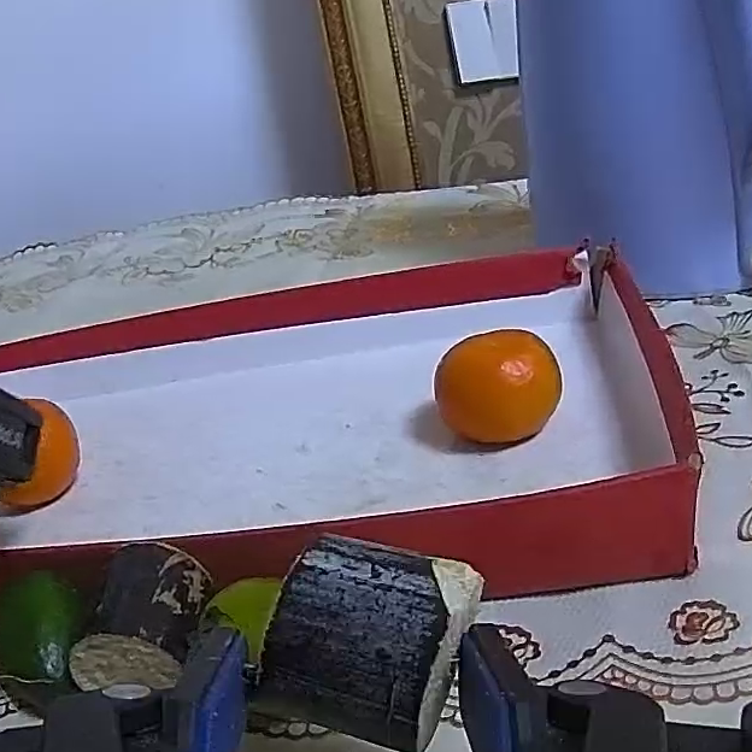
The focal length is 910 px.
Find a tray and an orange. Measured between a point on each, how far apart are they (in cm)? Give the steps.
Tray: at (252, 427), depth ≈ 36.4 cm
Orange: at (499, 383), depth ≈ 30.1 cm
Offset in the image plane ≈ 9.1 cm
Depth offset = 36.4 - 30.1 = 6.3 cm
Distance = sqrt(offset in the image plane^2 + depth offset^2) = sqrt(9.1^2 + 6.3^2) = 11.1 cm
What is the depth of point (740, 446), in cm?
28.6
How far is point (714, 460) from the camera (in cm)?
28.1
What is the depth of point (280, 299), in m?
0.406
